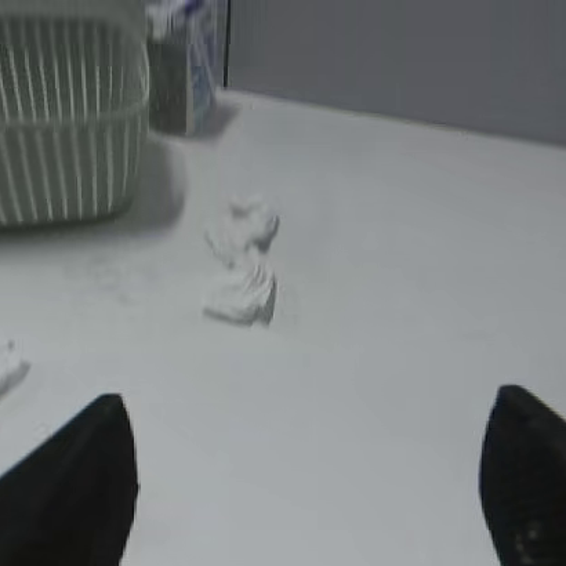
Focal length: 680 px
Query: How big is the sideways gap from the hand to the basket located at (x=15, y=138), and which way?
(a) left by 18.2 centimeters (b) right by 18.2 centimeters
Result: (a)
Query: Tool tip moves 16 centimeters along its heading. Still short of the basket located at (x=15, y=138) afterwards?
(a) Yes (b) No
Result: (a)
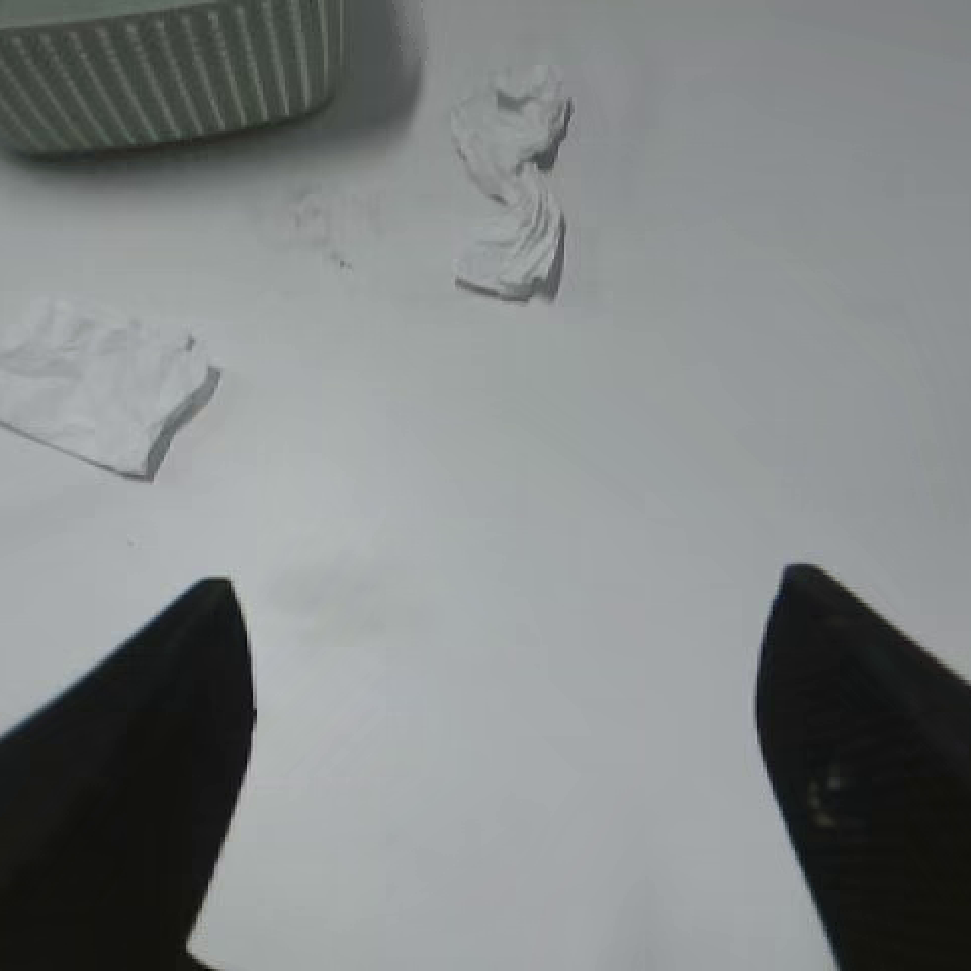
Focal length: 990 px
Query: How big is the sideways gap from the hand to the basket located at (x=134, y=83), and which way?
(a) left by 15.4 centimeters (b) right by 15.4 centimeters
Result: (a)
Query: Tool tip moves 70 centimeters along its heading. Still short of the basket located at (x=134, y=83) afterwards?
(a) No (b) Yes
Result: (a)
